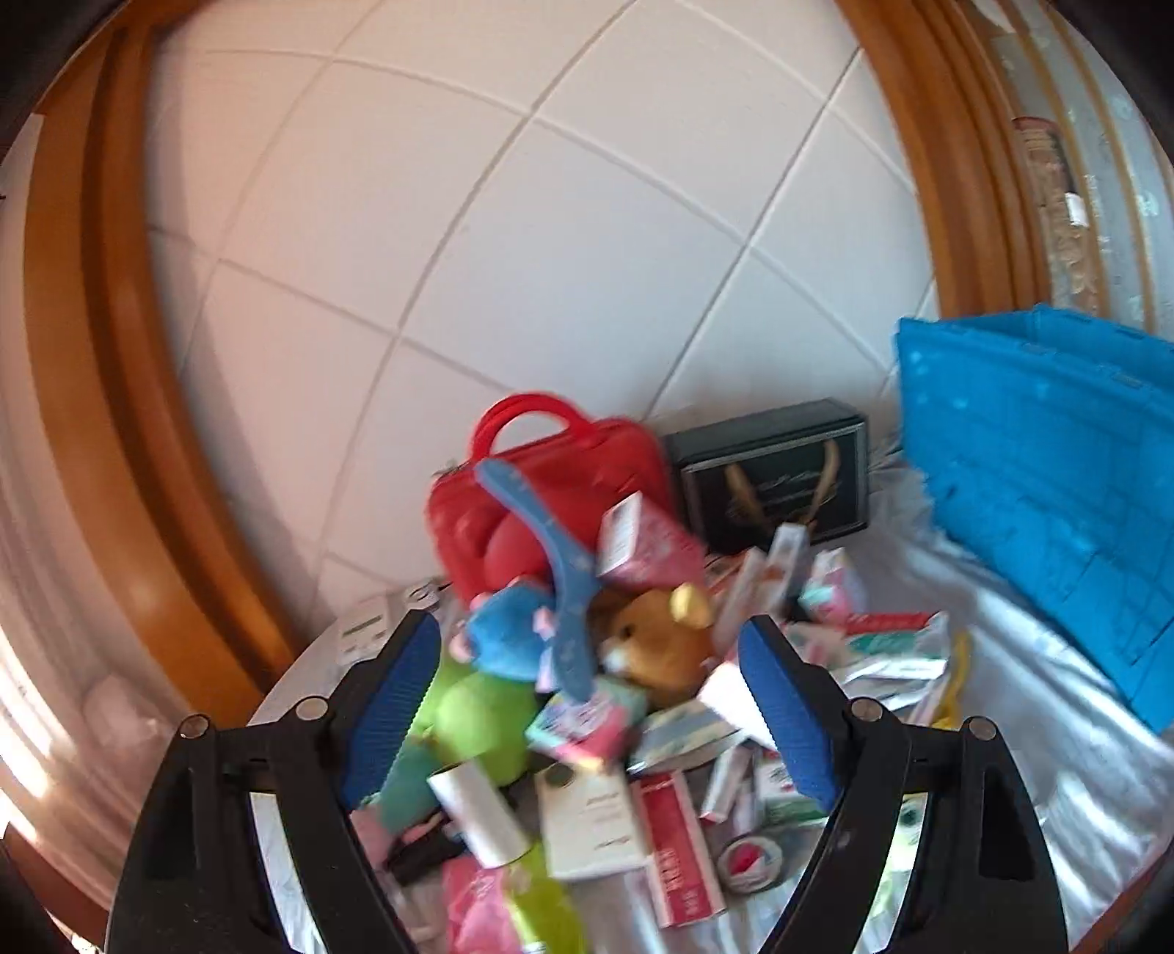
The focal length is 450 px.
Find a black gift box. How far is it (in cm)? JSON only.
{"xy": [752, 475], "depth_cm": 53.4}
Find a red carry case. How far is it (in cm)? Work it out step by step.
Pixel: (585, 468)
Opposite edges: (433, 540), (641, 426)
Size in pixels = √((641 - 433)² + (540 - 426)²) = 237 px
Real size ≈ 27.1 cm
Distance from the camera = focal length × real size / size in pixels = 450 × 27.1 / 237 = 51.5 cm
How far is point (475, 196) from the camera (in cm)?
55.4
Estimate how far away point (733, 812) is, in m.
0.286
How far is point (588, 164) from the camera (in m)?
0.555
